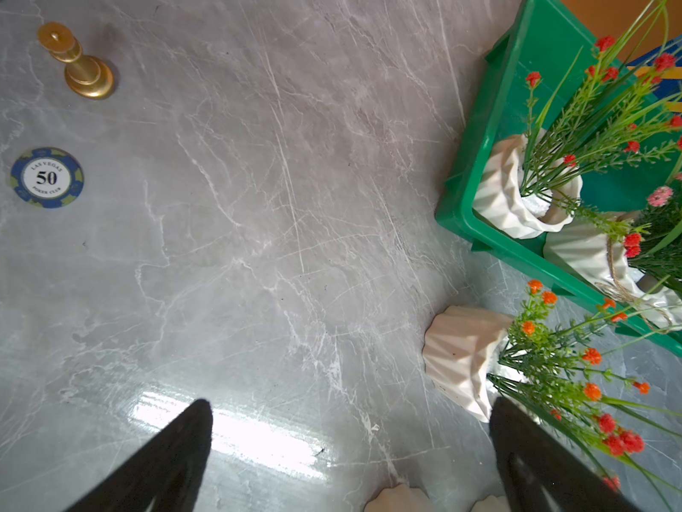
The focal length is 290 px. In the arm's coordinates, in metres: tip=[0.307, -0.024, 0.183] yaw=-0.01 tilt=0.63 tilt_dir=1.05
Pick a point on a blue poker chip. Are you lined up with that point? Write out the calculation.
Blue poker chip: pixel (47, 177)
Spot straight below the gripper: (290, 326)
Offset right in the image ≈ -0.172 m
Offset up in the image ≈ 0.108 m
Image right, in the arm's axes = (cos(yaw), sin(yaw)) = (cos(-0.01), sin(-0.01)) = (1.000, -0.010)
Image up, in the arm's axes = (-sin(yaw), cos(yaw)) = (0.010, 1.000)
Move = offset right * image right + offset up * image up = -0.172 * (1.000, -0.010) + 0.108 * (0.010, 1.000) = (-0.171, 0.110) m
Goal = tip + move = (0.307, -0.024) + (-0.171, 0.110) = (0.136, 0.086) m
Length of the move = sqrt((-0.171)^2 + 0.110^2) = 0.203 m
Lined up (within 0.02 m)? 0.203 >= 0.02, so no
